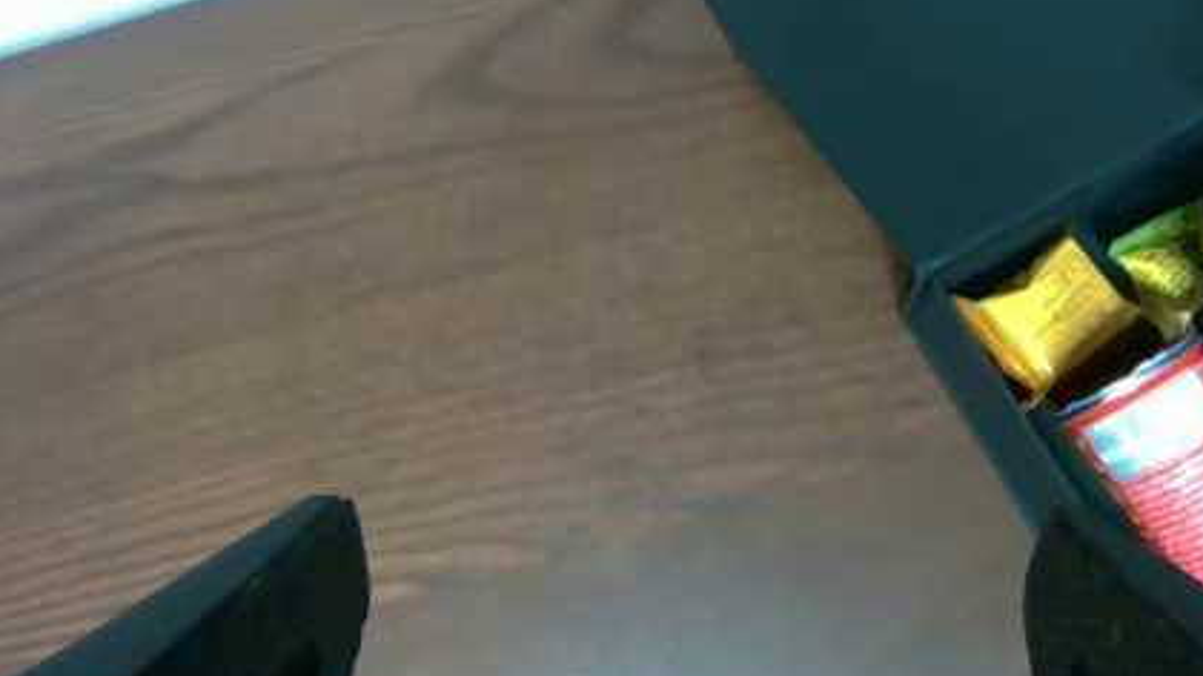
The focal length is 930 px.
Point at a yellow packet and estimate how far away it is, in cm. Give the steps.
Position in the image: (1061, 313)
Edge pixels: (1018, 282), (1085, 360)
Span in the image = sqrt((1085 - 1018)^2 + (360 - 282)^2) = 103 px
Physical span ≈ 4.6 cm
Distance = focal length * physical span / span in the image = 930 * 4.6 / 103 = 41.5 cm
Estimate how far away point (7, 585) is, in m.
0.46
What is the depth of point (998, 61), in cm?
43.4
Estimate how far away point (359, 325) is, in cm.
48.2
